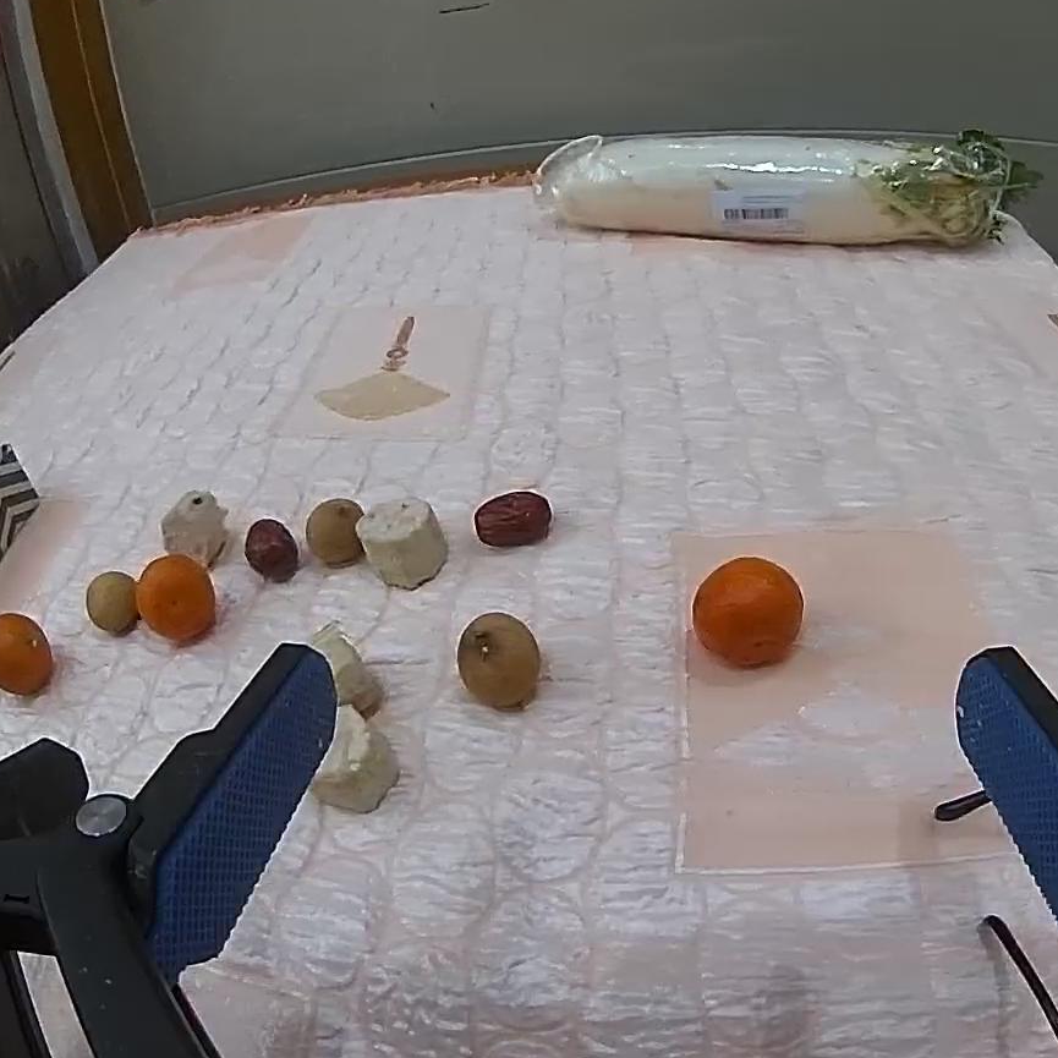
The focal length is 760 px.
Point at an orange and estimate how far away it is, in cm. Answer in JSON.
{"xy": [745, 602], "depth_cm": 21.9}
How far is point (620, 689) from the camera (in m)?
0.230
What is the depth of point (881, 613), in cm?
24.3
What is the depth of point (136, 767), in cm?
20.2
